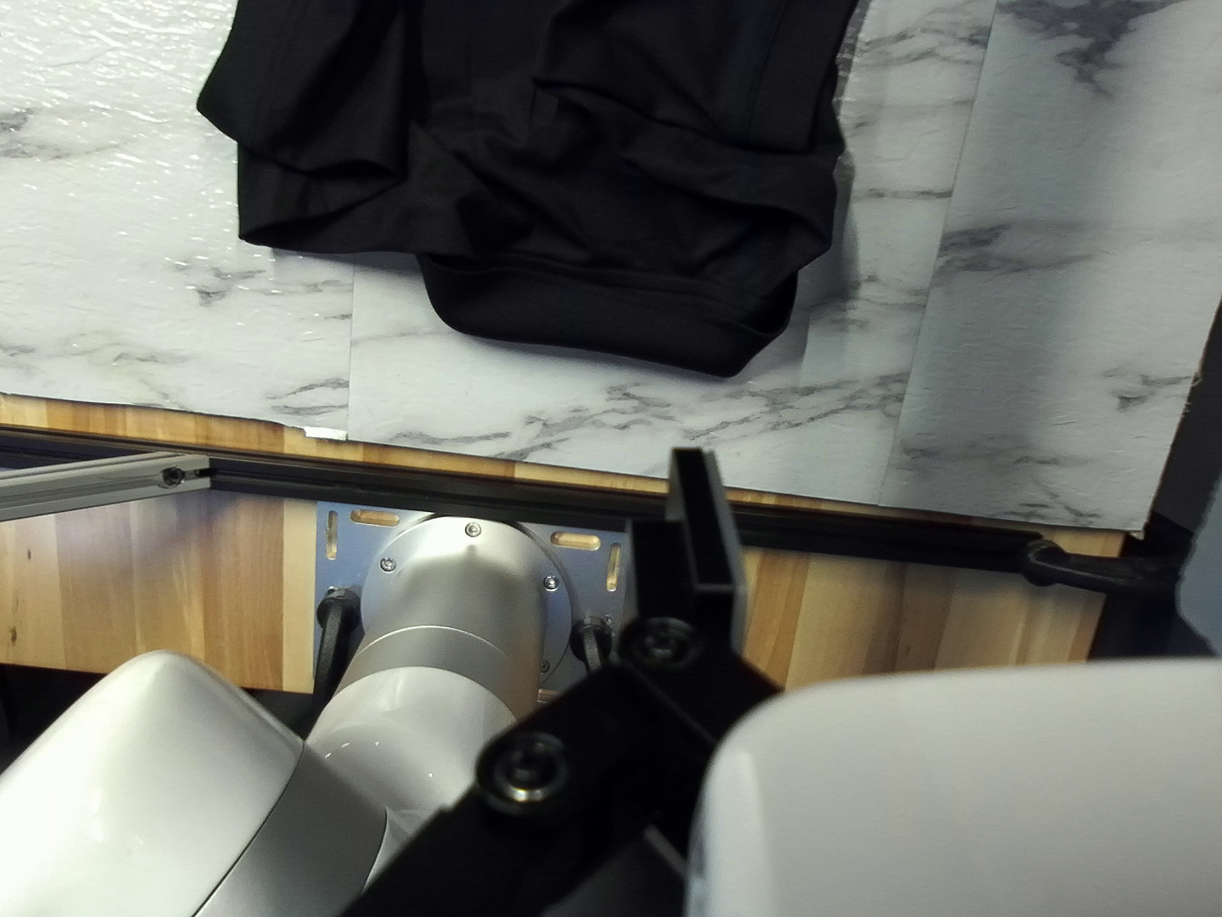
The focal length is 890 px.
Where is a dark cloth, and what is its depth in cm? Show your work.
Pixel: (580, 148)
Edge pixels: (239, 187), (834, 187)
Size in pixels = 834 - 239 = 595 px
True size: about 29.4 cm
Depth = focal length * true size / size in pixels = 890 * 29.4 / 595 = 44.0 cm
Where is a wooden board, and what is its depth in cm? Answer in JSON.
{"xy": [70, 590], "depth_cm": 54.9}
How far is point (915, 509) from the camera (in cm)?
51.8
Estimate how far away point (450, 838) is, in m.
0.09
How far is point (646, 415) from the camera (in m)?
0.50
